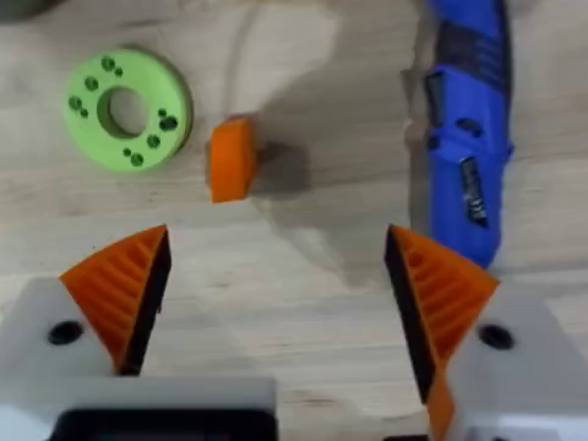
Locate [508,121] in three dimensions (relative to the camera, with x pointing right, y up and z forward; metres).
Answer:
(0.138, 0.064, 0.297)

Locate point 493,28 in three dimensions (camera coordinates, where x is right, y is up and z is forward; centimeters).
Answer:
(11.8, 11.5, 27.2)

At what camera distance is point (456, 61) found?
28.1cm

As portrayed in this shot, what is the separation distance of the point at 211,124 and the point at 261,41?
0.069 metres

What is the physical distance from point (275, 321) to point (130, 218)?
0.148 m

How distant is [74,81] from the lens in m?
0.302

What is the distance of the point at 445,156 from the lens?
0.297 m

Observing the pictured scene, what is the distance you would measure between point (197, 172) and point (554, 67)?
0.261 m

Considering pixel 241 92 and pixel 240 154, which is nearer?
pixel 240 154

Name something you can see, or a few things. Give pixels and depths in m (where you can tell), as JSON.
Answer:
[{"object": "flat green ring", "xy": [128, 109]}, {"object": "blue screwdriver", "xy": [469, 135], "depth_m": 0.289}]

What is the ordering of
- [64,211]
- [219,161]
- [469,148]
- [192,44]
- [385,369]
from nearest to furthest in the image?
[219,161] → [469,148] → [192,44] → [64,211] → [385,369]

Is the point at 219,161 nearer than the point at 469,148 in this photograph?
Yes

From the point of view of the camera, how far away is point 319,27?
0.307m

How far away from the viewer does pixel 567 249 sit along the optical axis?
356 millimetres

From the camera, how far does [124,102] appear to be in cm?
32.3

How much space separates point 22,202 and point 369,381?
0.331 meters

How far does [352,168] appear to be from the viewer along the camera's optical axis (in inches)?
13.33

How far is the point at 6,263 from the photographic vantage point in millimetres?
372
